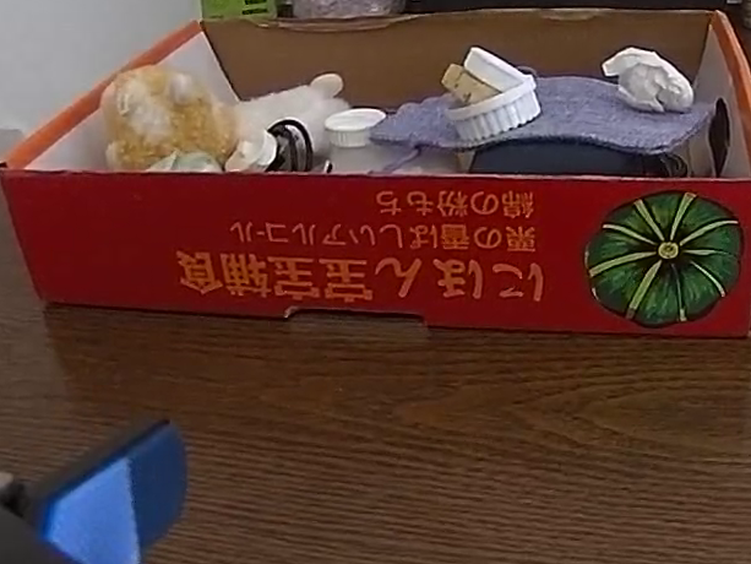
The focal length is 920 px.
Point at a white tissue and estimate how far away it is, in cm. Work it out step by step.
Position in the image: (651, 81)
Endpoints: (617, 51), (677, 111)
Size in the image = sqrt((677 - 617)^2 + (111 - 51)^2) = 85 px
Physical size ≈ 3.8 cm
Distance from the camera = focal length * physical size / size in the image = 920 * 3.8 / 85 = 41.1 cm
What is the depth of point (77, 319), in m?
0.389
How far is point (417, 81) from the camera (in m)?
0.564
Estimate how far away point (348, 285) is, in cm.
36.6
